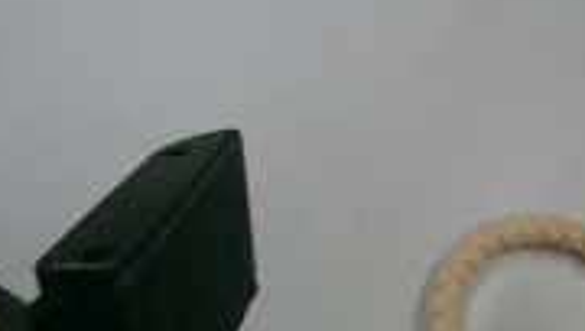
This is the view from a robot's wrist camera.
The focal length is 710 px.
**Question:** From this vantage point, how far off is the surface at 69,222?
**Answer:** 19.4 centimeters.

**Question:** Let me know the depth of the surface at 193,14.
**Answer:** 24.5 centimeters.

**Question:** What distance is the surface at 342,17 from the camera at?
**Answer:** 24.1 centimeters.

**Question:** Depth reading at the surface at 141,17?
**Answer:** 24.5 centimeters.

